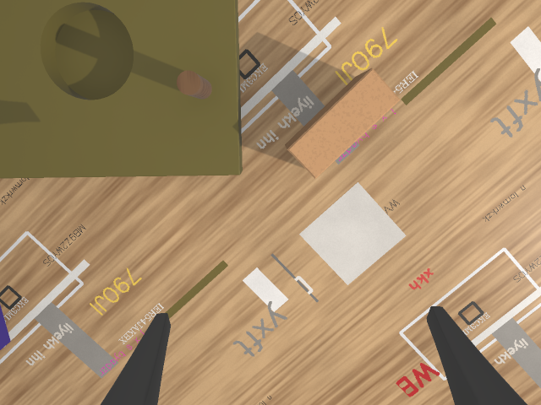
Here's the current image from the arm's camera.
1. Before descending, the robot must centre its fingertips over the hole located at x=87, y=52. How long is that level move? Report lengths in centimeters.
14 centimetres
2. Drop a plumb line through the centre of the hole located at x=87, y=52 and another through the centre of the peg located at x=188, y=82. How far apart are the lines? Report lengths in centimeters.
6 centimetres
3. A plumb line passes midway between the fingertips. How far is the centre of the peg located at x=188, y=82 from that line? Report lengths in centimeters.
9 centimetres
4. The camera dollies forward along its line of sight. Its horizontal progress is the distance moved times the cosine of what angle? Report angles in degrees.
79°
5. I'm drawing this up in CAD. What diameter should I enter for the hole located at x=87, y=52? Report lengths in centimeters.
5 centimetres
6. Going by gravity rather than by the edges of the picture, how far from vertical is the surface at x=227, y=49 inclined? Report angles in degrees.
90°
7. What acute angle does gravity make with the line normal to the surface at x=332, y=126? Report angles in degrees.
0°
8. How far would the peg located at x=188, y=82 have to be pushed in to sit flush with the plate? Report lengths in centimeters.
4 centimetres
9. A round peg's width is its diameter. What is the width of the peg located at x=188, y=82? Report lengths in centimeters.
1 centimetre
